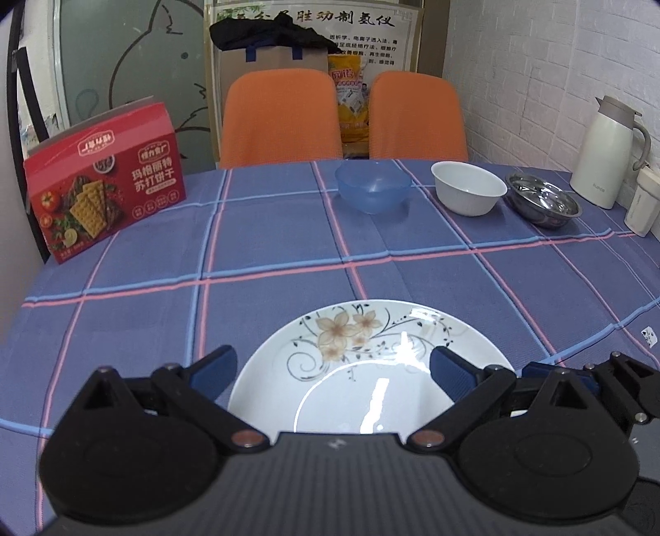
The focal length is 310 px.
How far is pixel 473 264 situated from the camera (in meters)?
0.32

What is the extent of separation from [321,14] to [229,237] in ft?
3.99

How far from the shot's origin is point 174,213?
14.80 inches

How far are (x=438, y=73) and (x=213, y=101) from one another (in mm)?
1050

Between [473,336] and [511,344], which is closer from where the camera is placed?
[473,336]

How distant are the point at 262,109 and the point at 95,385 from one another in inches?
35.38

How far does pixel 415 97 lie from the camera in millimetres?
880

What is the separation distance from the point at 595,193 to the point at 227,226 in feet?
2.39

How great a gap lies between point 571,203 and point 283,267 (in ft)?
1.52

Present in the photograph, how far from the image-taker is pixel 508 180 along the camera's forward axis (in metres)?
0.41

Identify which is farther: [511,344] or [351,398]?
[511,344]

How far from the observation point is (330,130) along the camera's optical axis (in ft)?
2.72

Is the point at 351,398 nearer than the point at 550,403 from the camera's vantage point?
No

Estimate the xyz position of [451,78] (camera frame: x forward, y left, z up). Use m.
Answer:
(1.136, -0.511, 0.897)

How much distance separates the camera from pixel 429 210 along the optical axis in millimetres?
406

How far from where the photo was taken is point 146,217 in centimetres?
37.0

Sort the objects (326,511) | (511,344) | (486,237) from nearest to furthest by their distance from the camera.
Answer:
(326,511) → (511,344) → (486,237)

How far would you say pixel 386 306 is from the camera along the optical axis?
0.22 m

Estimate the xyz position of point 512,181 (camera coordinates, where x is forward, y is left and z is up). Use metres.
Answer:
(0.436, -0.284, 0.153)

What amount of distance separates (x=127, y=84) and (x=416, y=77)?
126.2cm

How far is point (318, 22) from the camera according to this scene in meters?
0.97

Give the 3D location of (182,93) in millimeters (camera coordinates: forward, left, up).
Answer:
(1082, 717, 819)

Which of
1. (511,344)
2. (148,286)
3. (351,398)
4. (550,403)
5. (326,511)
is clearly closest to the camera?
(326,511)
